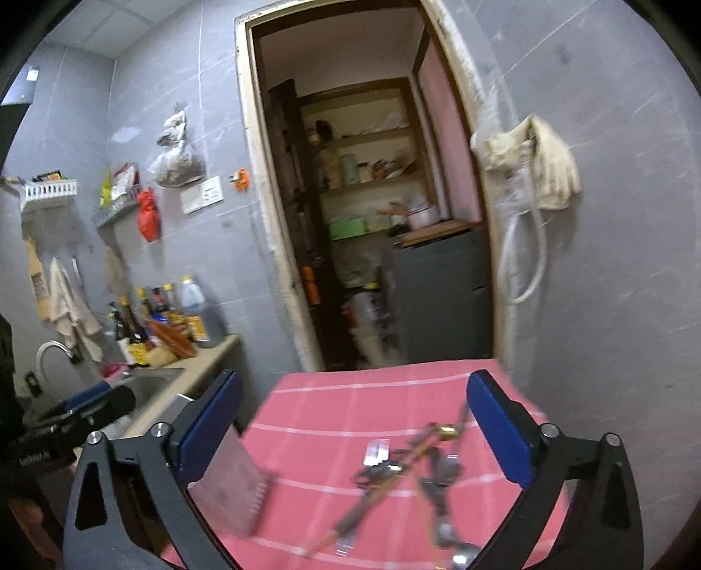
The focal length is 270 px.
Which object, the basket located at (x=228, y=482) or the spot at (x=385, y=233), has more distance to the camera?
The spot at (x=385, y=233)

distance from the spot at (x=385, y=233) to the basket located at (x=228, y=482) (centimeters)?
About 198.5 cm

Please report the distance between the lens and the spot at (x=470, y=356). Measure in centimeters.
About 130.3 cm

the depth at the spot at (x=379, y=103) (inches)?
About 70.0 in

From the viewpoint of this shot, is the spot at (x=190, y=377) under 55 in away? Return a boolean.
True

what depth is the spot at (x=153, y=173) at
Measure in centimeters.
About 64.8 cm

